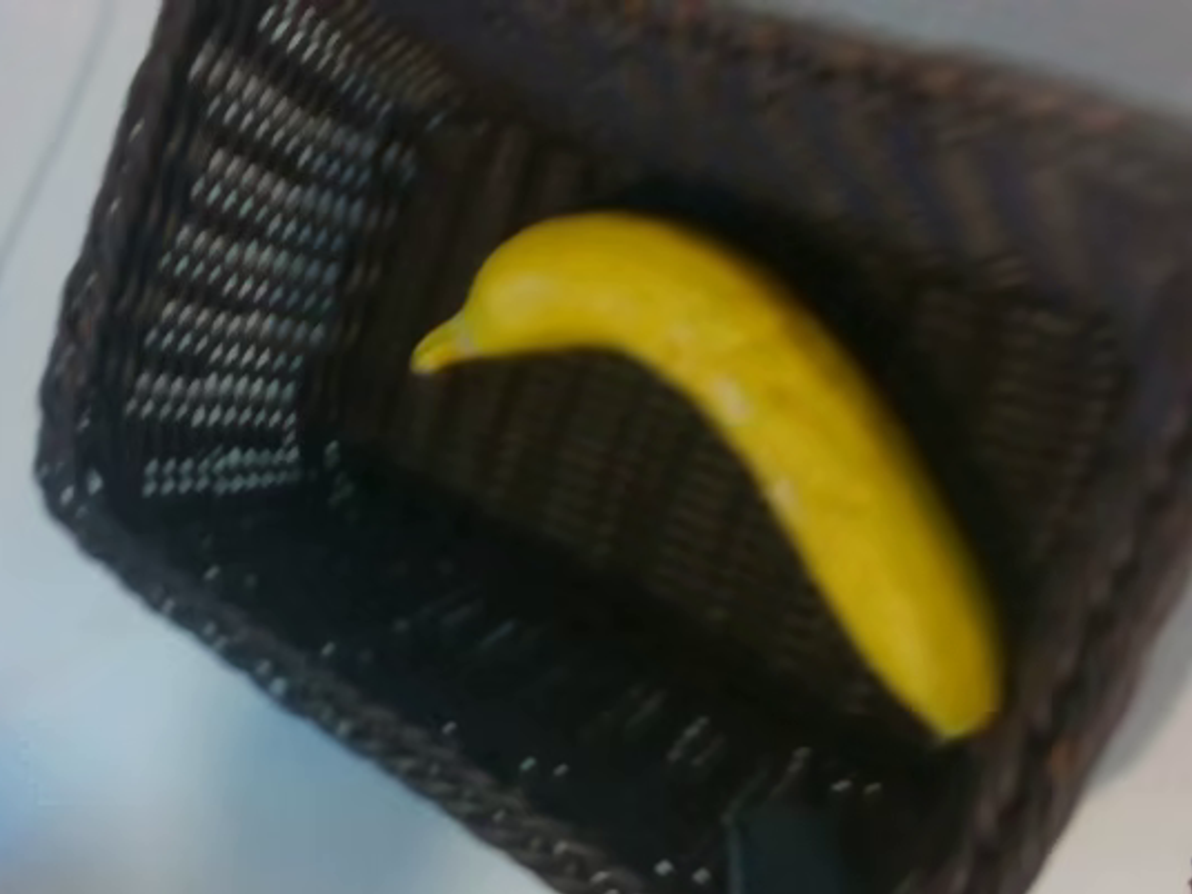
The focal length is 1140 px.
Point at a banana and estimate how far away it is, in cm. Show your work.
Position in the image: (639, 287)
Edges: (493, 254), (991, 600)
Apparent size = sqrt((991 - 493)^2 + (600 - 254)^2) = 606 px
Real size: about 17.1 cm
Depth = focal length * real size / apparent size = 1140 * 17.1 / 606 = 32.2 cm
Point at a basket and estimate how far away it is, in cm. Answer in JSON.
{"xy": [505, 577], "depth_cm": 37.1}
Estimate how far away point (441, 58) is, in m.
0.354
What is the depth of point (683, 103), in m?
0.285
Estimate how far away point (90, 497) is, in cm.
35.9
